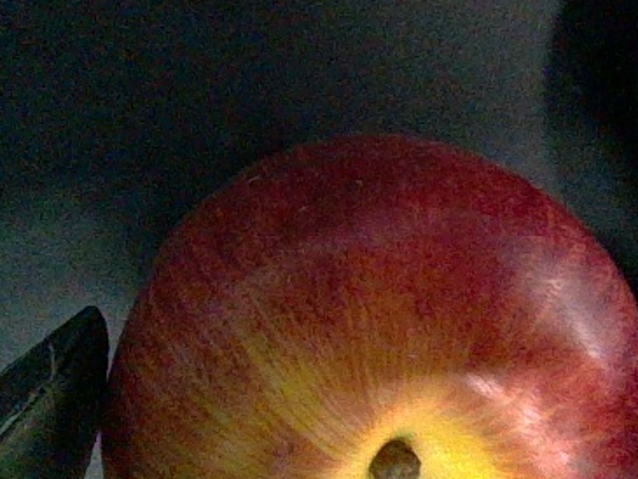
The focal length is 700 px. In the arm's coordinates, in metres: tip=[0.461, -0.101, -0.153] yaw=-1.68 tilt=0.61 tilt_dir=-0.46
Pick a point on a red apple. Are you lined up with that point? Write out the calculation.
Red apple: at (381, 366)
Going straight down, the gripper lands at: (390, 337)
Error right in the image ≈ -0.009 m
Error up in the image ≈ 0.003 m
Image right, in the arm's axes = (cos(yaw), sin(yaw)) = (cos(-1.68), sin(-1.68)) = (-0.109, -0.994)
Image up, in the arm's axes = (-sin(yaw), cos(yaw)) = (0.994, -0.109)
Move = error right × image right + error up × image up = -0.009 × (-0.109, -0.994) + 0.003 × (0.994, -0.109) = (0.004, 0.009) m
Goal = tip + move = (0.461, -0.101) + (0.004, 0.009) = (0.465, -0.092) m
Distance to move = √(0.004² + 0.009²) = 0.010 m
Lined up (within 0.02 m)? 0.010 < 0.02, so yes
